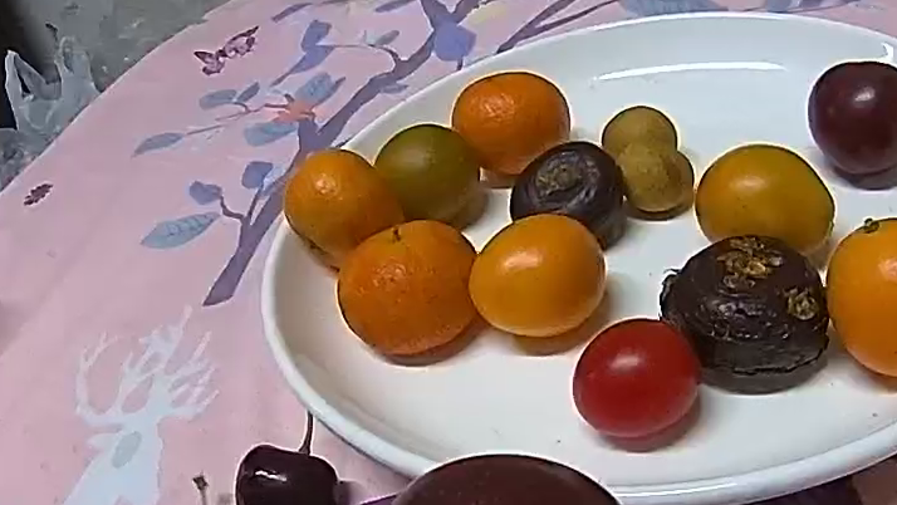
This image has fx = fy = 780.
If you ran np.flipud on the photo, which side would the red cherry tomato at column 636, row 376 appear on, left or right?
right
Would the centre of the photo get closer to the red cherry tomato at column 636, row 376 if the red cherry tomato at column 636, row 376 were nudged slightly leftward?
yes
